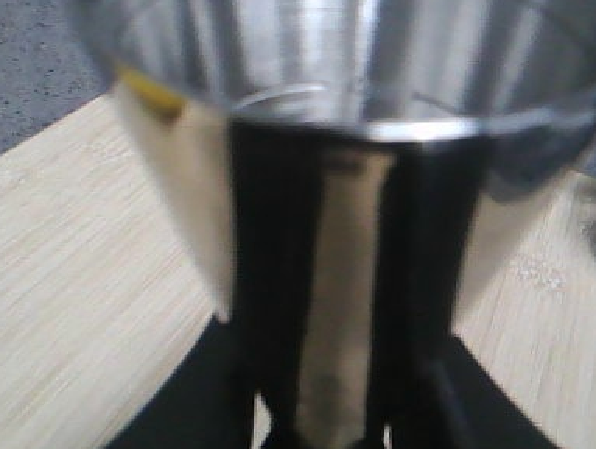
Depth estimate for pixel 298,106, please. Report lengths in mm.
=> The depth at pixel 298,106 is 86 mm.
how much behind pixel 30,303 is pixel 593,311
Report lengths in mm.
=> The offset in depth of pixel 593,311 relative to pixel 30,303 is 42 mm.
How far into the scene is pixel 123,47, counting from the camera (mm)?
=> Looking through the camera, pixel 123,47 is about 68 mm away.
